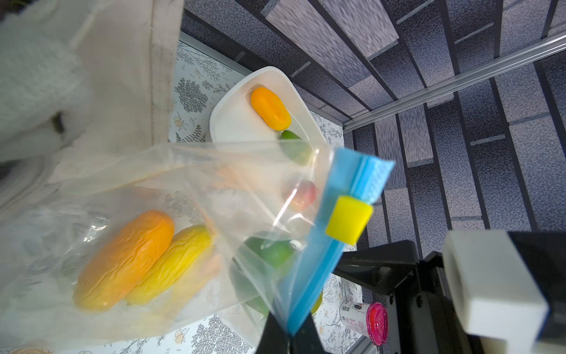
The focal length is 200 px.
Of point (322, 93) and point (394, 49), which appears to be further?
point (322, 93)

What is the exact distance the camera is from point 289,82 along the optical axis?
0.474 metres

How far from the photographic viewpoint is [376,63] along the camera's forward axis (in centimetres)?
55.8

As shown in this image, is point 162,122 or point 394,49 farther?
point 394,49

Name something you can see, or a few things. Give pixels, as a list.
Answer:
- zip-top bag [214,183]

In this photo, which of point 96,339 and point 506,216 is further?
point 506,216

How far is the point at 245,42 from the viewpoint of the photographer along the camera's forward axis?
0.456 m

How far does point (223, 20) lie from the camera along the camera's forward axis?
0.400 m

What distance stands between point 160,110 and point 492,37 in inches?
29.59

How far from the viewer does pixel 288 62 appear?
525 mm

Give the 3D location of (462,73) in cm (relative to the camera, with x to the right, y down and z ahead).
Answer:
(54.5, -29.7, 61.2)

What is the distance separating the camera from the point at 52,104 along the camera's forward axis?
0.061 m

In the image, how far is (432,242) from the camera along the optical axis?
643mm

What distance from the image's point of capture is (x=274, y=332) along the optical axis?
64mm

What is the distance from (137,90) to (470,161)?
806 millimetres

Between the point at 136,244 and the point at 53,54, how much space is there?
0.169 meters

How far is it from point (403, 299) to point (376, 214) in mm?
668

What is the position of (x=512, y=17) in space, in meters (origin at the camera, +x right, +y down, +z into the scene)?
(0.510, -0.334, 0.445)
